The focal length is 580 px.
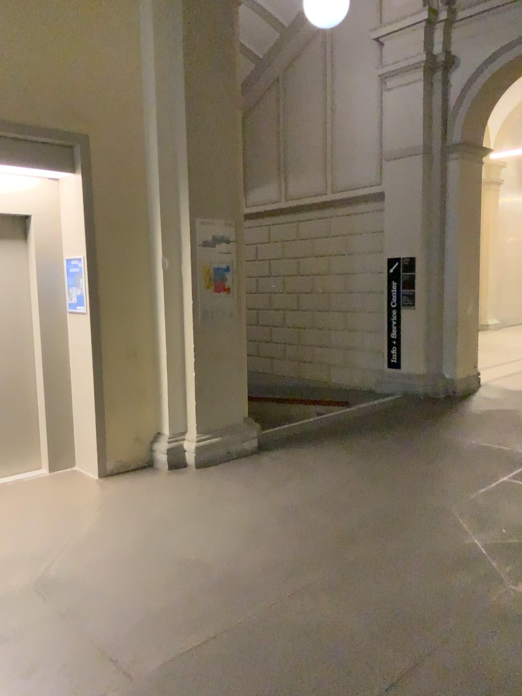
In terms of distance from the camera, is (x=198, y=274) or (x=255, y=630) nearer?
(x=255, y=630)

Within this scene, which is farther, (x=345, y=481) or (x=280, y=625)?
(x=345, y=481)

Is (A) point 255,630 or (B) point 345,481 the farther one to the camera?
(B) point 345,481

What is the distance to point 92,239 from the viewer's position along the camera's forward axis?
14.9 feet

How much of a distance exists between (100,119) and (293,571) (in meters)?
3.58

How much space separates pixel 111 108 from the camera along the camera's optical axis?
181 inches

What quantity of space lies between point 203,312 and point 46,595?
259cm

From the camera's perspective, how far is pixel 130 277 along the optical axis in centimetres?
483

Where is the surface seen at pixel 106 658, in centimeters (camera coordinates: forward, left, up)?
(241, 65, -129)

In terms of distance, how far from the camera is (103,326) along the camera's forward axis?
15.2ft

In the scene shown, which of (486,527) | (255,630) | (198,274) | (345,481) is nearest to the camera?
(255,630)

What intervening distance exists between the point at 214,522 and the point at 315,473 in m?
1.12

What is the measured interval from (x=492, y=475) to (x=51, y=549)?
3.15 metres

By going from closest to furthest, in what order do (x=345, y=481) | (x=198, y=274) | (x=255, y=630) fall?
(x=255, y=630) < (x=345, y=481) < (x=198, y=274)

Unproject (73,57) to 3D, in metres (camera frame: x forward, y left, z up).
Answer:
(4.36, 1.42, 2.17)

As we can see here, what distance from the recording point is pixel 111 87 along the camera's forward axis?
4586mm

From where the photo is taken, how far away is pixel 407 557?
323cm

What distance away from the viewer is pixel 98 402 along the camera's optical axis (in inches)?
184

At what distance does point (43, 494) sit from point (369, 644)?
2.77 meters

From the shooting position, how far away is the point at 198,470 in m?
4.79

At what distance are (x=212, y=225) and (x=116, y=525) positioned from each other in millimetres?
2557

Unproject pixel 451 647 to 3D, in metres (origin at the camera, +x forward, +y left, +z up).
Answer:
(2.45, -0.80, -1.27)

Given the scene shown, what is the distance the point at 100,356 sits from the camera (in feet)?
15.1
